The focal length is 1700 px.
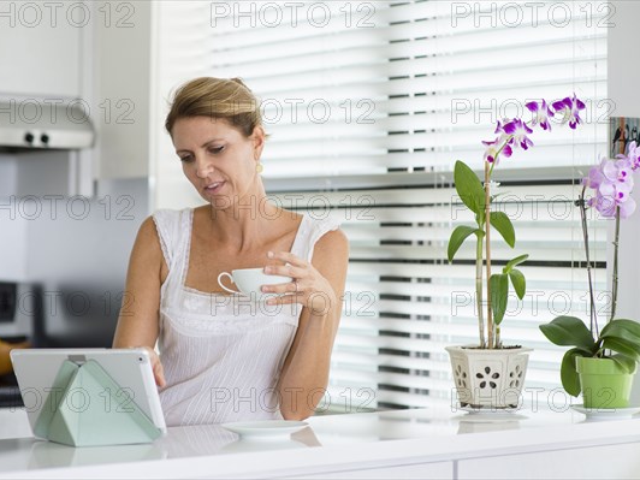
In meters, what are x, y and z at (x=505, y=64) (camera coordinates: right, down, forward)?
(0.50, -0.47, 4.52)

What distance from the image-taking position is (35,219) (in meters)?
6.49

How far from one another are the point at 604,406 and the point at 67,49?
3.03 metres

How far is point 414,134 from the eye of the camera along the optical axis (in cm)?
488

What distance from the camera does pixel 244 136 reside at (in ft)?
12.0

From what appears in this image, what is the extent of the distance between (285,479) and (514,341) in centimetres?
182

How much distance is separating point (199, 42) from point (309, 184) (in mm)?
712

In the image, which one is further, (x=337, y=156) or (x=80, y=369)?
(x=337, y=156)

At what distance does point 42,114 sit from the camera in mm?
5802

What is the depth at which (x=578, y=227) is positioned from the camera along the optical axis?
13.8 feet

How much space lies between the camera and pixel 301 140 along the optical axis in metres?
5.35

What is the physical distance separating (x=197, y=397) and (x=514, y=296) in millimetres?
1220

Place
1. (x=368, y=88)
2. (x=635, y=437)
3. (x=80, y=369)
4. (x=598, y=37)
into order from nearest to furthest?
(x=80, y=369) < (x=635, y=437) < (x=598, y=37) < (x=368, y=88)

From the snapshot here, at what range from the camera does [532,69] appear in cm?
445

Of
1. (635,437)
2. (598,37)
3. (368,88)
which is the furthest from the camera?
(368,88)

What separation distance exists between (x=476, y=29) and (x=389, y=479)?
2033 millimetres

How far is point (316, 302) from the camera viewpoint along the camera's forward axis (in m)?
3.19

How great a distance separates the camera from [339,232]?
377cm

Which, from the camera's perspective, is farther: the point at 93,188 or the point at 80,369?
the point at 93,188

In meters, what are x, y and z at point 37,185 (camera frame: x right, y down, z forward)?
(-1.03, -0.20, 6.19)

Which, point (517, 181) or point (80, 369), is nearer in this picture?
point (80, 369)

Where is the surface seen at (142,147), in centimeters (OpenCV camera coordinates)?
(-59, -31, 561)

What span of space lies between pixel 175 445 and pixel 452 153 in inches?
84.6
